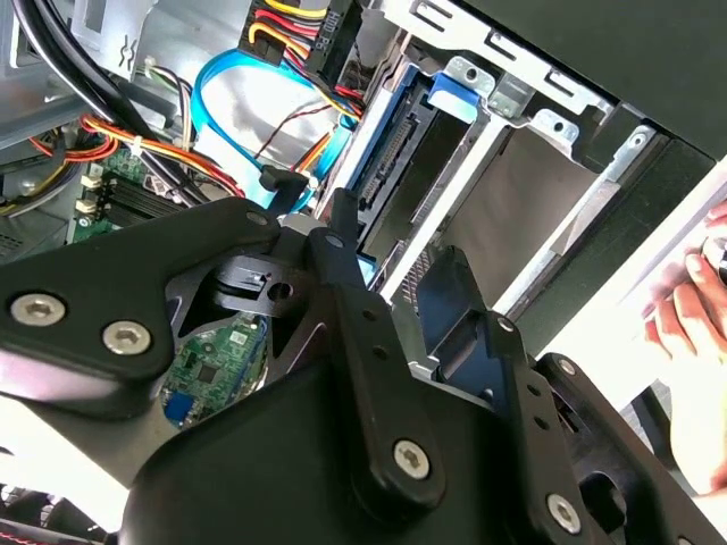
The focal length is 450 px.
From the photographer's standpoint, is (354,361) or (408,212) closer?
(354,361)

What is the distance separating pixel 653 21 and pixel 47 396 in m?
0.163

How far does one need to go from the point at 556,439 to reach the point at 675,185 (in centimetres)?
10.9

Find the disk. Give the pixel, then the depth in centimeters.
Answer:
[392,170], 16.8 centimeters

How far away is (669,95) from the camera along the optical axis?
13.2 cm

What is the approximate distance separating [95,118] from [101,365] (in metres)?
0.202

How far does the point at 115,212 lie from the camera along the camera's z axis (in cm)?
31.9

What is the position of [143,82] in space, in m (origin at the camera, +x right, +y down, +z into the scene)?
(-0.143, -0.122, 0.290)

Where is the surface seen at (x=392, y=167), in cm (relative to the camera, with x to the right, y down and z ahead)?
(1.1, -3.8, 16.7)

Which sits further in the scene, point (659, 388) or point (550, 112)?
point (659, 388)

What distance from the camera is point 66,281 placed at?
0.069 meters

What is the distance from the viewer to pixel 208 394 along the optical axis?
1.374 feet

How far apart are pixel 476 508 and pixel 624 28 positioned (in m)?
0.130

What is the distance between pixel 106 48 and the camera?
230 mm

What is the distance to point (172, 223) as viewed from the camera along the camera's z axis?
0.092 m

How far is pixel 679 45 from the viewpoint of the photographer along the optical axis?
125mm

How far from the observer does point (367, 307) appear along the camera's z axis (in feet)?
0.300

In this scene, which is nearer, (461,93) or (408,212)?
(461,93)
